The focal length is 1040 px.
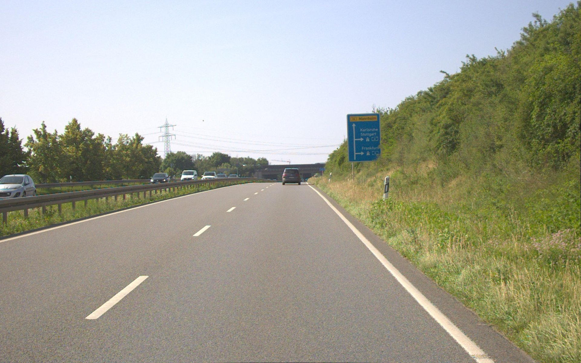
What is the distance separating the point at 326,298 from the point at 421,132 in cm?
4770

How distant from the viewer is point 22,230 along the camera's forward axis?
23598 millimetres

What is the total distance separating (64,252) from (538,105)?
44.0ft

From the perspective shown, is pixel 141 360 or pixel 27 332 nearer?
pixel 141 360

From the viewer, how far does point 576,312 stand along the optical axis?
30.1ft

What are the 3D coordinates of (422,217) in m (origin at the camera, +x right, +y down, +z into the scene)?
(2.82, 0.83, 21.73)

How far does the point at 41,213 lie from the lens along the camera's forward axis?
29.4 metres

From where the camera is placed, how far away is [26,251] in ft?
59.8

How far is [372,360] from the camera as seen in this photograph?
8.24 meters

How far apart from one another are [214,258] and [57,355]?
8780mm

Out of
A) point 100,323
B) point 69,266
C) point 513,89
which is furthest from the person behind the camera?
point 513,89

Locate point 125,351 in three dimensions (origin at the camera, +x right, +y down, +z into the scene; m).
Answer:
(-1.34, 1.42, 8.49)

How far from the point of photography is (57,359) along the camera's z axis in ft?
26.6

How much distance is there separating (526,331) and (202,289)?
4.75 meters

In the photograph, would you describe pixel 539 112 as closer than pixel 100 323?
No

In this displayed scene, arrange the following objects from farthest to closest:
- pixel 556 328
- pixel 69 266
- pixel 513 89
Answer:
pixel 513 89 > pixel 69 266 > pixel 556 328

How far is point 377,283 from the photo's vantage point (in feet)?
44.6

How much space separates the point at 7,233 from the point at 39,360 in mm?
15017

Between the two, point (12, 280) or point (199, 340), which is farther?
point (12, 280)

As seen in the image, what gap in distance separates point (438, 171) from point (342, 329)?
113 ft

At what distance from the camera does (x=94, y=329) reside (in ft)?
31.4

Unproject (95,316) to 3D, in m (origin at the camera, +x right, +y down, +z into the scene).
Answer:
(-1.92, 1.37, 10.34)

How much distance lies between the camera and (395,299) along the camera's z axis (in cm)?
1213
